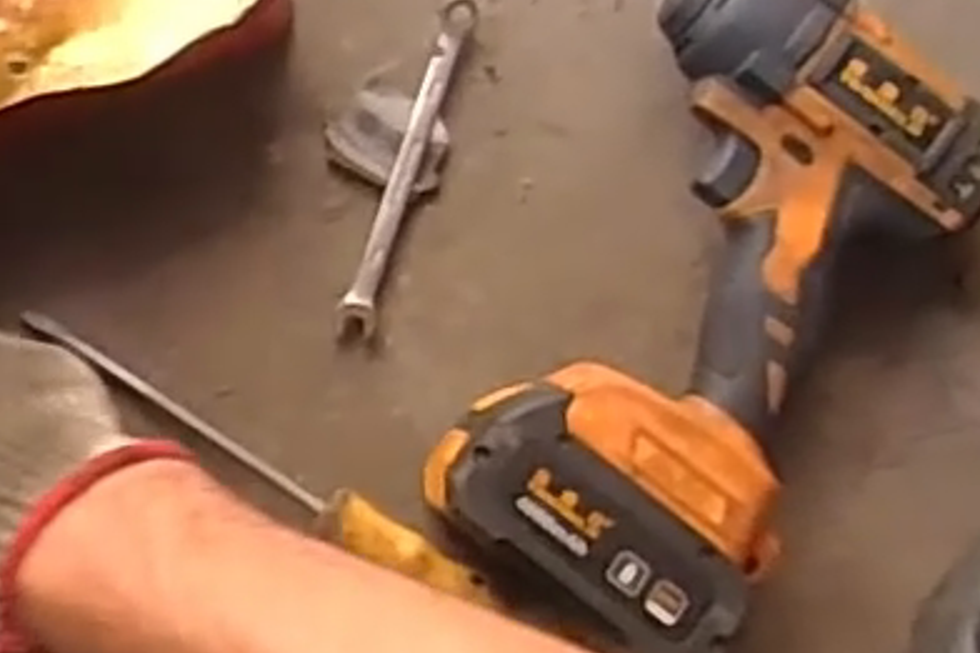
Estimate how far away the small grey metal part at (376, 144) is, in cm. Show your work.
Edges: (324, 140), (450, 140)
Physical size ≈ 5.0 cm
Size in pixels = 450 − 324 = 126 px
Focal length ≈ 1470 px
Depth = focal length × physical size ÷ size in pixels = 1470 × 5.0 ÷ 126 = 58.3 cm
